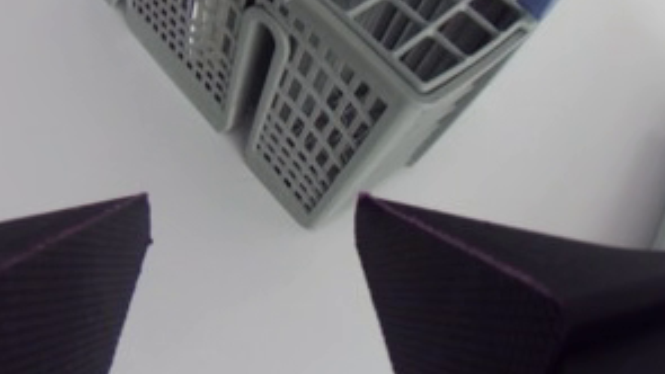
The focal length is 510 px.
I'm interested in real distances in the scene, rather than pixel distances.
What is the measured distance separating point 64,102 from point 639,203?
355mm

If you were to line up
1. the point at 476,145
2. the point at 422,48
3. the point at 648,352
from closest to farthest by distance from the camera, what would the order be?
the point at 648,352 → the point at 422,48 → the point at 476,145

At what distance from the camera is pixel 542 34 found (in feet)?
1.143

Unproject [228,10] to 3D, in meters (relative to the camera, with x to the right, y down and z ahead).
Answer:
(-0.036, -0.062, 0.170)

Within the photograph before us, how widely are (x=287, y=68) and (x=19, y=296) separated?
123 mm

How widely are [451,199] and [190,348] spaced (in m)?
0.149

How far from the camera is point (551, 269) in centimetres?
6.2

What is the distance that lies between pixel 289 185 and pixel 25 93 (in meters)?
0.140

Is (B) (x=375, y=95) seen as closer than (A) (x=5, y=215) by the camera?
Yes

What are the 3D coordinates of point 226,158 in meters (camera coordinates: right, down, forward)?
(-0.050, -0.013, 0.239)

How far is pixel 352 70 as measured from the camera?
14.1 centimetres

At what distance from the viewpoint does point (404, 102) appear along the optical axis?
13.4cm

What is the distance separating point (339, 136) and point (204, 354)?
0.353ft

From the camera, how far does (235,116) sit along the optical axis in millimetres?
219

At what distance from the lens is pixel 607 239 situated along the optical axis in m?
0.286

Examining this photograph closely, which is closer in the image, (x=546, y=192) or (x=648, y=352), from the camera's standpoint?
(x=648, y=352)

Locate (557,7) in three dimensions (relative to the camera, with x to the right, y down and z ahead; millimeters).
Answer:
(188, -134, 371)

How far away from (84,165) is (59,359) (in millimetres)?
162

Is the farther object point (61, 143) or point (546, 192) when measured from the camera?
point (546, 192)

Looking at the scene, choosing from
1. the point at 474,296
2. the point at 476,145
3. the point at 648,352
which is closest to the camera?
the point at 648,352

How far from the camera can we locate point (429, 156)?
0.900 ft

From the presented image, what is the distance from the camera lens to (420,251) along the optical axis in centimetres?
9.0

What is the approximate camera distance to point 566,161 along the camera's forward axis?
30.3 centimetres
